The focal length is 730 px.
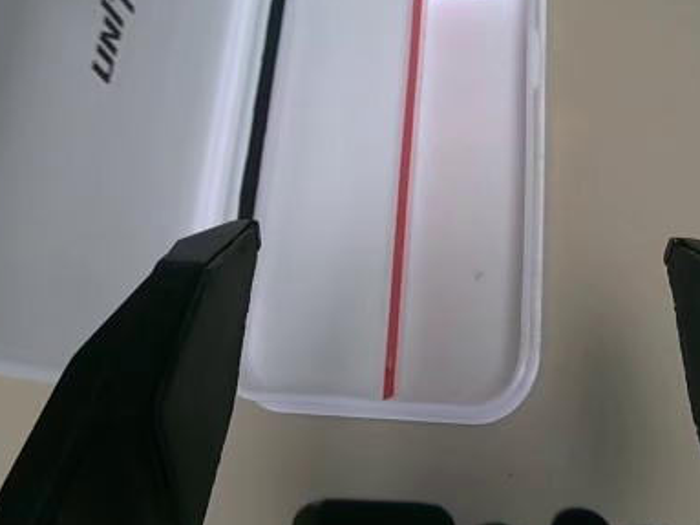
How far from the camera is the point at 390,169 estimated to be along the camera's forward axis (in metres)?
0.21

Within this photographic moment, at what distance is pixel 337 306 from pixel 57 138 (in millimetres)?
82

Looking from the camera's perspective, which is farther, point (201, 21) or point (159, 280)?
point (201, 21)

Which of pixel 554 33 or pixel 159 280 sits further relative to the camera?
pixel 554 33

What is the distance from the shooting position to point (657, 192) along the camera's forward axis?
18.9cm

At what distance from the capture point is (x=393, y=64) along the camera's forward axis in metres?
0.22

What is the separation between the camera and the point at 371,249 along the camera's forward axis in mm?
205

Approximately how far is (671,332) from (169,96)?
0.15 metres

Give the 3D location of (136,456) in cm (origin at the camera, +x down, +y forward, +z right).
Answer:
(2.1, 8.2, -2.3)

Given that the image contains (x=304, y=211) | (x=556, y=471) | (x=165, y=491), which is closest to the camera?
(x=165, y=491)

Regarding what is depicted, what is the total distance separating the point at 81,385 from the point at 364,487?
0.394ft

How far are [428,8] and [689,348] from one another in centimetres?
15.1

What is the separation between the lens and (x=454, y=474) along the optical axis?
18.4cm

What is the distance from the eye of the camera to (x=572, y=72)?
206mm

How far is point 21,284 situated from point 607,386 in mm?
138

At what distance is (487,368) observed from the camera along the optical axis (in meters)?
0.19

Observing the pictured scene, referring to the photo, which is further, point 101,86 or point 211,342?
point 101,86

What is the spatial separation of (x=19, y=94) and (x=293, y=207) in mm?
80

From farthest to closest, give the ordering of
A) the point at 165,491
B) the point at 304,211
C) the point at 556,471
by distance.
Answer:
the point at 304,211 > the point at 556,471 > the point at 165,491

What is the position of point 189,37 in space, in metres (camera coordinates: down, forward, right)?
(-0.065, 0.209, -0.046)

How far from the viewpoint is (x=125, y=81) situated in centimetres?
18.7

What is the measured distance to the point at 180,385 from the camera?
88mm

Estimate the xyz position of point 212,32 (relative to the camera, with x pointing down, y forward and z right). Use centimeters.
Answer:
(-6.9, 21.8, -4.1)
